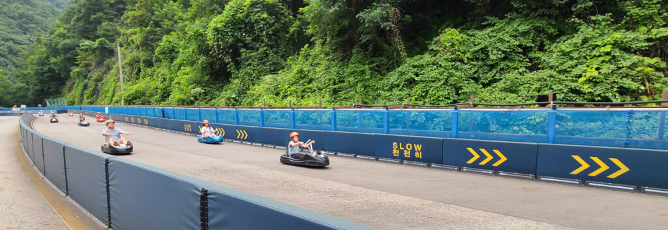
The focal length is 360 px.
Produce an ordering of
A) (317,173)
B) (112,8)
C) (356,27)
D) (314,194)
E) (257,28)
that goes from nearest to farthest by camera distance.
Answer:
(314,194) → (317,173) → (356,27) → (257,28) → (112,8)

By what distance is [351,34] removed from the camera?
79.8 feet

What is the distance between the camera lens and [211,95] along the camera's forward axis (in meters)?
35.1

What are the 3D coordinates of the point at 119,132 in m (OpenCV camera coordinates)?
(-8.26, 0.69, 13.89)

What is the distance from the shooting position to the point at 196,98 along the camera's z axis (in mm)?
35500

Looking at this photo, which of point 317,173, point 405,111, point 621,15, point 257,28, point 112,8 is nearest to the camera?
point 317,173

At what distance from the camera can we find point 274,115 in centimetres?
1842

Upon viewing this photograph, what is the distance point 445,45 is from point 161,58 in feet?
139

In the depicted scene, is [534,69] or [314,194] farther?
[534,69]

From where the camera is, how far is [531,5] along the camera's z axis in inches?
727

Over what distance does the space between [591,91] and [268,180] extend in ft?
44.5

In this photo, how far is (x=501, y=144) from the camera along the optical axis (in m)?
10.0

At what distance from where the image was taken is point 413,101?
19250 mm

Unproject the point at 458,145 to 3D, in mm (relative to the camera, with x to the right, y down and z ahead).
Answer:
(3766, 919, 10922)

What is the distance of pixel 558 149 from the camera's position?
893 cm

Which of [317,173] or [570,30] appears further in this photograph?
[570,30]

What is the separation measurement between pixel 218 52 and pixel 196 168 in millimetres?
25034

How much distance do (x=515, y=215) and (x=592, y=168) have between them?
3.83m

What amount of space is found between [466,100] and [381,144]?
7276 millimetres

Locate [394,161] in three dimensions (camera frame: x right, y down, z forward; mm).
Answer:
(2111, 1609, 12609)

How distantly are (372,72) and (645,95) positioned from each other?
1337 cm

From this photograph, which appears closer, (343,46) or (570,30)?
(570,30)

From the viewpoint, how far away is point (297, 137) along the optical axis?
11633 millimetres
